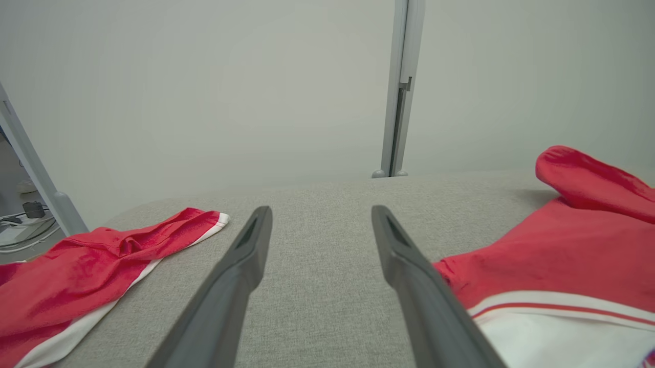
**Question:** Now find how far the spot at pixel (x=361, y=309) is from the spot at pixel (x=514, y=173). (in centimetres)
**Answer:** 42.3 cm

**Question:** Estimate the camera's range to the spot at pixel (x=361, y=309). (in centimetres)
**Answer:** 21.3 cm

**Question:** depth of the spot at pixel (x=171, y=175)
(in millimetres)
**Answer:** 728 mm

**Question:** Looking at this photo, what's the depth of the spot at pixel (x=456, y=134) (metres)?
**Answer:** 0.734 m

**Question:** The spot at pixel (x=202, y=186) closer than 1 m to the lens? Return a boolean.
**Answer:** true

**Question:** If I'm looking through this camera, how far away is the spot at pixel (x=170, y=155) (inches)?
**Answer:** 27.5 in

